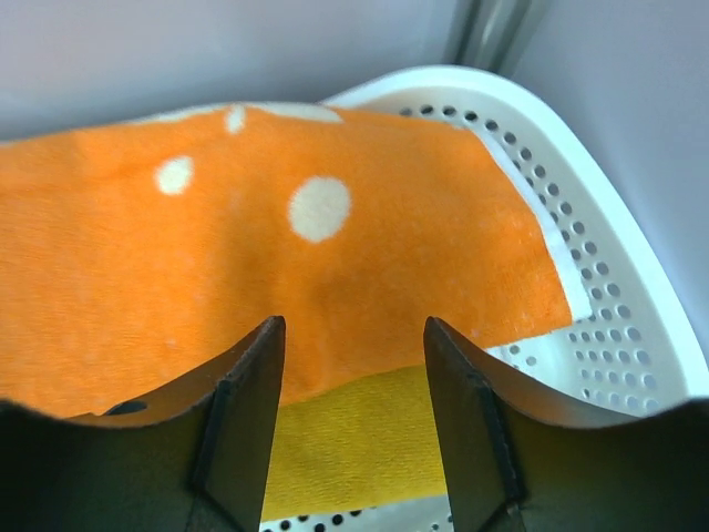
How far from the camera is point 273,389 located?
0.125 m

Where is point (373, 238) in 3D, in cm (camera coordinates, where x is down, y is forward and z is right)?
(-1.3, 17.6, 0.6)

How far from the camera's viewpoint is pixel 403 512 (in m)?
0.254

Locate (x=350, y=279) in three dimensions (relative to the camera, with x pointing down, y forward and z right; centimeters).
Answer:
(0.4, 17.5, -0.3)

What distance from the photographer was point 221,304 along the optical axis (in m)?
0.169

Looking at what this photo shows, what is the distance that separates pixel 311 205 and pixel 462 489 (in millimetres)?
117

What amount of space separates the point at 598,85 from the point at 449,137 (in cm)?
6.6

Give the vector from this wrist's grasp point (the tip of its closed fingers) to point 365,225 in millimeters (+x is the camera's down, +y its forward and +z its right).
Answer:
(-38, 27, 4)

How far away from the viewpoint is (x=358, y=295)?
6.89 inches

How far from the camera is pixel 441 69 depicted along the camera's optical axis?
0.698ft

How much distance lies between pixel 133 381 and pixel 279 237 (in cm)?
7.8

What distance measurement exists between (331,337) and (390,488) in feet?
0.214

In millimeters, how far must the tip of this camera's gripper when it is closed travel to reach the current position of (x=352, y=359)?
28

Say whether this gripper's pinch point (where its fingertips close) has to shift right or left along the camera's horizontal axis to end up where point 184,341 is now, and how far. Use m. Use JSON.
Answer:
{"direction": "left", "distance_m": 0.066}

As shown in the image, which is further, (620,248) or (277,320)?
(620,248)

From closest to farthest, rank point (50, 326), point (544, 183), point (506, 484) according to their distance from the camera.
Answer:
point (506, 484)
point (50, 326)
point (544, 183)

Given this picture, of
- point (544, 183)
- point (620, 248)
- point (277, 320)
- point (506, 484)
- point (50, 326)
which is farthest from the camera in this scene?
point (544, 183)

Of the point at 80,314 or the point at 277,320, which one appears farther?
the point at 80,314

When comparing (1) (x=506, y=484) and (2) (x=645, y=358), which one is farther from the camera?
(2) (x=645, y=358)

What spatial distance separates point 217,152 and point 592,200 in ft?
0.556

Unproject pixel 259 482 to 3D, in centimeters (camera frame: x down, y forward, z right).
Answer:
(5.4, 10.9, -2.5)

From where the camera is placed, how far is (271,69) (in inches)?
8.27

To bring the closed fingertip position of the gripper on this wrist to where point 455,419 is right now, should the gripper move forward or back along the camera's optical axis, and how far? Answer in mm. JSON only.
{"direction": "back", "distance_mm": 47}

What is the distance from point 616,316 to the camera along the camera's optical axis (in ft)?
0.705

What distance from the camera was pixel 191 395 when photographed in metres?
0.082

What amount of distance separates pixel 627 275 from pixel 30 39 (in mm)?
257

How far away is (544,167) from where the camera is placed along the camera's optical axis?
218 mm
